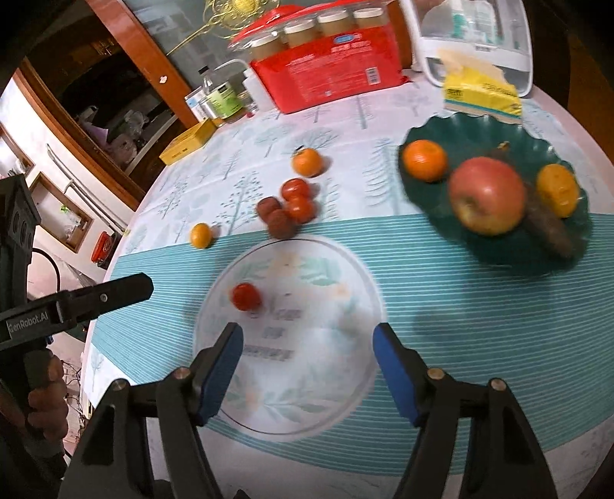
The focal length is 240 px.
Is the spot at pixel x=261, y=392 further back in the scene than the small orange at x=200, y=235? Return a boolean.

false

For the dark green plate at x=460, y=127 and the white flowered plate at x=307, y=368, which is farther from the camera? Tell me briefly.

I'd go with the dark green plate.

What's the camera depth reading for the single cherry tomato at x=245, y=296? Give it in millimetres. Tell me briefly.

211 mm or so.

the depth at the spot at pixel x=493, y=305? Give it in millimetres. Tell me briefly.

It's roughly 141 mm from the lens.

